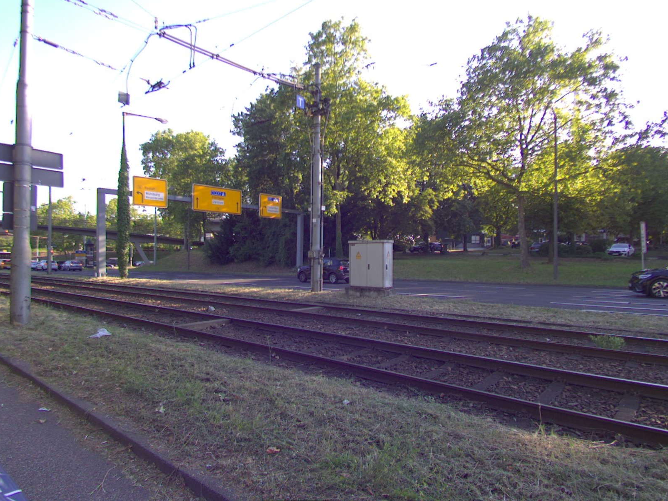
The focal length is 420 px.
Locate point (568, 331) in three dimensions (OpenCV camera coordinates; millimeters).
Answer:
(4459, 1503, 8237)

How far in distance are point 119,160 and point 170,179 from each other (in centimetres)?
3103

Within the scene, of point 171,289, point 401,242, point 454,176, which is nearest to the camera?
point 171,289

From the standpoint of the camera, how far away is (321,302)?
13.2 m

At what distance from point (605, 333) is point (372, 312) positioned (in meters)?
4.95

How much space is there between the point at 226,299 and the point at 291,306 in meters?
3.30

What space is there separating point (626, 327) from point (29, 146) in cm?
1232

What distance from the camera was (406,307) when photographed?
11469 mm

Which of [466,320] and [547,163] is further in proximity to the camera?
[547,163]

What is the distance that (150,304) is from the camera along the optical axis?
13.3m

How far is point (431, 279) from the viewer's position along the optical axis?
97.7 ft

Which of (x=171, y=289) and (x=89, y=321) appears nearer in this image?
(x=89, y=321)

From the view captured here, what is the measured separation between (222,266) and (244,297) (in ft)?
119

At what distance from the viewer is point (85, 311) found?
35.7 feet

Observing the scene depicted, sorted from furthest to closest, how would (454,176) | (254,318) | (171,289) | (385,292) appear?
(454,176) → (171,289) → (385,292) → (254,318)

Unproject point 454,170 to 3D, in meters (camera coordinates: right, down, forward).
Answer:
(9.08, -5.87, 32.28)

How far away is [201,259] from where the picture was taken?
5536 cm

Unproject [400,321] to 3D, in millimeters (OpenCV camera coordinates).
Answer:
(1590, 1680, 10230)

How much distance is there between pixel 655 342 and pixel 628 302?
800 cm

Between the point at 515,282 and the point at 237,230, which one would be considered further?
the point at 237,230

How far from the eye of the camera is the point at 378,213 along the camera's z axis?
50275 mm

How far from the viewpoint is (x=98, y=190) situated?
26228 millimetres

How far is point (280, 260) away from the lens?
43756 mm
